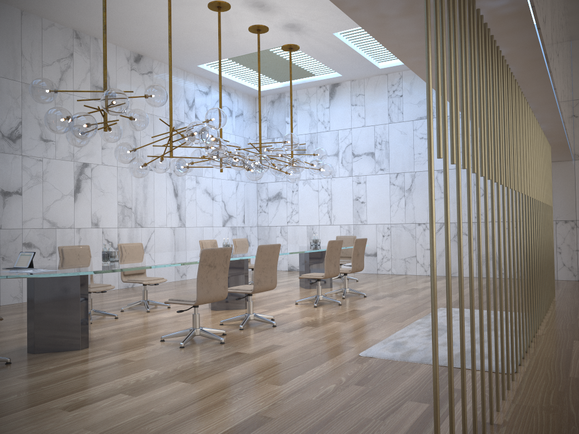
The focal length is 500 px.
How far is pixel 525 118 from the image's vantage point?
4987 mm

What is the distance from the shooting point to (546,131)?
7.11 m

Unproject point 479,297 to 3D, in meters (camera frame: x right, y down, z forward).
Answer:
(1.06, 0.45, 2.78)

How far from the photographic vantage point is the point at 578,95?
10382mm

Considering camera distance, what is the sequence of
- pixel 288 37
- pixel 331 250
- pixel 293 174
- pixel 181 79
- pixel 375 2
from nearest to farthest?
pixel 375 2 → pixel 331 250 → pixel 293 174 → pixel 288 37 → pixel 181 79

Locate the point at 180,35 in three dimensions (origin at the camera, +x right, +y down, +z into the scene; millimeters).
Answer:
(-2136, -3557, 9841)

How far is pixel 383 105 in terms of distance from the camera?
1256cm

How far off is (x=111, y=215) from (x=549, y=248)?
25.9 ft

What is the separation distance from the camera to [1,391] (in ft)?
12.3

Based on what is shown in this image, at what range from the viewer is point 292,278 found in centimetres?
1186

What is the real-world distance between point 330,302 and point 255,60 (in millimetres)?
6362

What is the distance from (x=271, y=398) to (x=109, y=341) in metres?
2.61

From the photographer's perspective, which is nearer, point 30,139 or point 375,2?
point 375,2

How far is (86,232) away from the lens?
9567mm

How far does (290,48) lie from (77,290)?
6.25 meters

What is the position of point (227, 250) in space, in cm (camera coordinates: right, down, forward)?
(-66, 36, 537)

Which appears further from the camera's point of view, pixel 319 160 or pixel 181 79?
pixel 181 79

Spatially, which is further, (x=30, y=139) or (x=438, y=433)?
(x=30, y=139)

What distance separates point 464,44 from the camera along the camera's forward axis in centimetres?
260

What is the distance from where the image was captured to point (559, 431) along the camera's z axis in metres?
2.86

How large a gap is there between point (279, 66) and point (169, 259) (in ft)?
24.7

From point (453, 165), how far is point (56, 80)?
855cm

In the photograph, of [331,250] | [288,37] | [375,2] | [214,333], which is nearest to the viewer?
[375,2]
